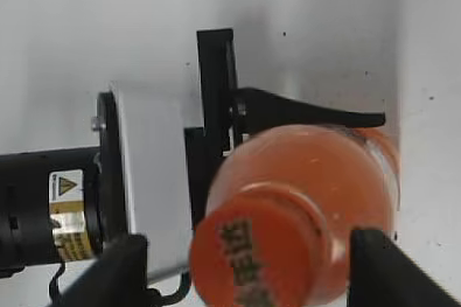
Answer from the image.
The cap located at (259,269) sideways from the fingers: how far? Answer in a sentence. Compared with the fingertips, the cap located at (259,269) sits off to the side by 0.2 cm right.
